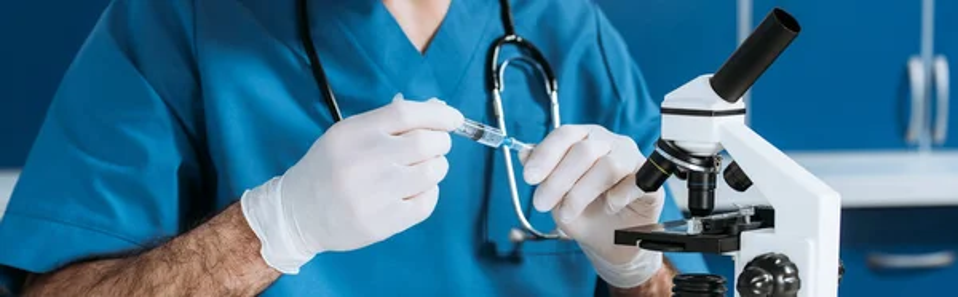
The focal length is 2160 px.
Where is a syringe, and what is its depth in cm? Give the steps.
Pixel: (490, 136)
Opposite edges: (454, 130), (530, 149)
Size in pixels = √((530 - 454)² + (149 - 130)²) = 78 px
Real size ≈ 5.9 cm
Depth = focal length · real size / size in pixels = 2160 · 5.9 / 78 = 163.4 cm
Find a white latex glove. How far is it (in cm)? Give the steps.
Pixel: (355, 184)
Opposite edges: (261, 241), (462, 117)
Size in pixels = √((462 - 261)² + (241 - 117)²) = 236 px
Real size ≈ 17.1 cm
Depth = focal length · real size / size in pixels = 2160 · 17.1 / 236 = 156.5 cm
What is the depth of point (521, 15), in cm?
183.8
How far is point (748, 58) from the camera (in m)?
1.386
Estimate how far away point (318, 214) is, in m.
1.565
